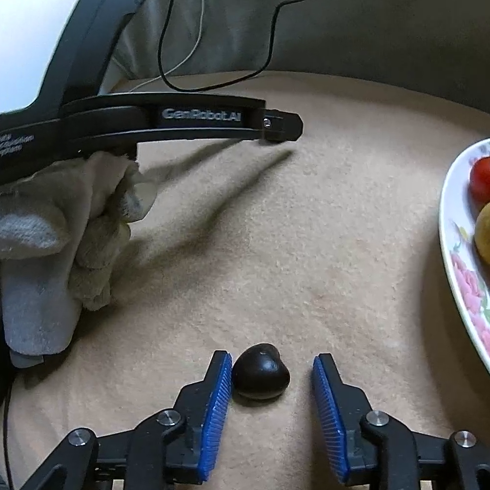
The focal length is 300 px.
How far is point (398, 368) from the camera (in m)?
0.12
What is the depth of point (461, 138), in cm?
16.9
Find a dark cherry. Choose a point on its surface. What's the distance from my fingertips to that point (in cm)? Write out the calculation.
Where the fingertips would meet: pixel (271, 369), depth ~ 12.9 cm
Dark cherry: pixel (259, 374), depth ~ 11.4 cm
Forward = object depth - fingertip depth = 11.4 - 12.9 = -1.5 cm
Right of the fingertips ~ -0.5 cm
Down from the fingertips ~ -0.2 cm
Distance = sqrt(forward**2 + right**2 + down**2) = sqrt((-1.5)**2 + (-0.5)**2 + (-0.2)**2) = 1.6 cm
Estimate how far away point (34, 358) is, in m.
0.13
